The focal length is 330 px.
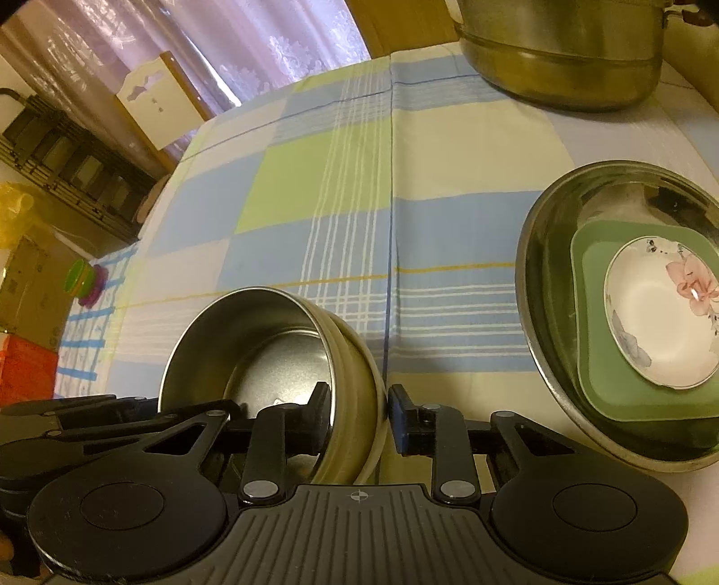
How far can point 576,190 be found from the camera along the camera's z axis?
18.6 cm

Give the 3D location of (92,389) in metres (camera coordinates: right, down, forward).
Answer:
(-0.848, 0.249, 0.806)

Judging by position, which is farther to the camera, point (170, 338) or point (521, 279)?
point (170, 338)

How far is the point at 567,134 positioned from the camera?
24.5cm

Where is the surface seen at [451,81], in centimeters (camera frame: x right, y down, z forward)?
(11.8, -28.8, 33.8)

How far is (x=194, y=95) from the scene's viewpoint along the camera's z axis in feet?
3.290

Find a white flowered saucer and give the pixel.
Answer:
(656,315)

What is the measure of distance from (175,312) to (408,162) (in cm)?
28.9

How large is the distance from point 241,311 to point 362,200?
182 mm

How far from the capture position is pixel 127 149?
1.544 meters

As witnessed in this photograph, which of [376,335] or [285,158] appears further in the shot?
[285,158]

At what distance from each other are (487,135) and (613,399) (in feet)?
0.847

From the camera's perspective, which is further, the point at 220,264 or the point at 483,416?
the point at 220,264

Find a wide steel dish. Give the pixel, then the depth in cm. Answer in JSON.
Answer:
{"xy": [553, 252], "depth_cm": 18.7}

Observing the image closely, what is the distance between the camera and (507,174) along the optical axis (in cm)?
25.2

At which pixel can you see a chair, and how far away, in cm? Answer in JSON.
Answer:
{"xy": [153, 104], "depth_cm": 99.9}

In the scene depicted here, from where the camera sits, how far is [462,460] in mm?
68

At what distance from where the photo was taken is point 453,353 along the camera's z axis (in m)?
0.209

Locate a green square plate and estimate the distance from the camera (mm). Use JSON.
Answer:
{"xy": [598, 392], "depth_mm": 158}

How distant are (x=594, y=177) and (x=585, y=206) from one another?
0.025 m

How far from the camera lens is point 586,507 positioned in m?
0.044
